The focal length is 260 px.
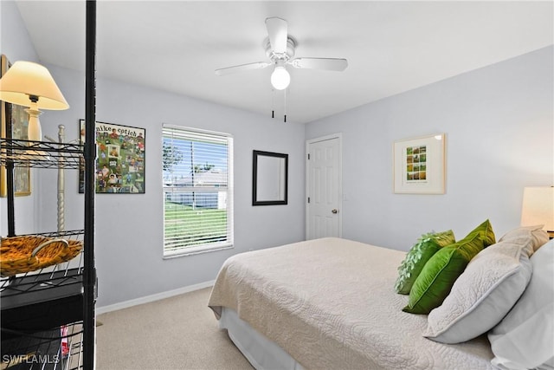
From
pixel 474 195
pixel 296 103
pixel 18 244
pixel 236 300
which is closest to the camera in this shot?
pixel 18 244

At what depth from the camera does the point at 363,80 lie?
2.92 metres

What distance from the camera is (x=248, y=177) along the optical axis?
4.02m

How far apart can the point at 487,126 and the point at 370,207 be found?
161 centimetres

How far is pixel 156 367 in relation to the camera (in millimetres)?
1944

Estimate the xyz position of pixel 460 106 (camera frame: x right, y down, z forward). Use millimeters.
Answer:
(1978, -851, 2805)

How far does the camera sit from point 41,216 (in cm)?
247

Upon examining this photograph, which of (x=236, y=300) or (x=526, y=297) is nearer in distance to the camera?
(x=526, y=297)

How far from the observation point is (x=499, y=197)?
2529 mm

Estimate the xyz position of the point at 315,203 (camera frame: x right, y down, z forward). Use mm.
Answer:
(681, 321, 4590)

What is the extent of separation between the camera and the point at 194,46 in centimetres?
222

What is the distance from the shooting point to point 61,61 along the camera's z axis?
8.20 ft

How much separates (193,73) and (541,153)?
133 inches

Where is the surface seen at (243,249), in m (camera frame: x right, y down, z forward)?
(-0.51, 0.99, 3.94)

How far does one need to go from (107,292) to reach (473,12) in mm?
4135

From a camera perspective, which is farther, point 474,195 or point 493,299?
point 474,195

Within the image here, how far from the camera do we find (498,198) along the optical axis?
8.31 feet

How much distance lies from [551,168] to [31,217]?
14.6 ft

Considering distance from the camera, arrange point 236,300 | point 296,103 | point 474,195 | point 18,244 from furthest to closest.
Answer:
point 296,103, point 474,195, point 236,300, point 18,244

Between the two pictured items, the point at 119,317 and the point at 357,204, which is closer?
the point at 119,317

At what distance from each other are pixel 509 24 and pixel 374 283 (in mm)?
2165

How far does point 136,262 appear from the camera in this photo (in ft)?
9.92

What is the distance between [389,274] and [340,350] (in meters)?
0.86
